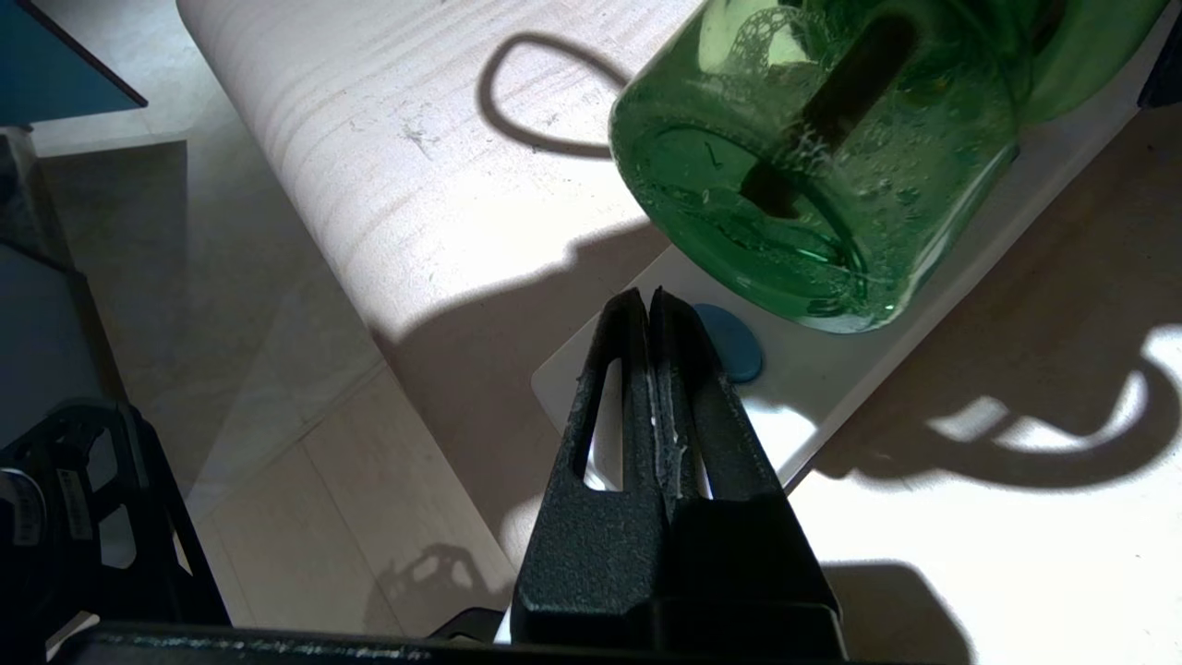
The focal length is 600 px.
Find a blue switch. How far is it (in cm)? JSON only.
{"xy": [736, 344], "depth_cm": 13.1}
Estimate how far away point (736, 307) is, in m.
0.134
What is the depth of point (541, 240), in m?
0.192
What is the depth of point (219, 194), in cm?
108.3
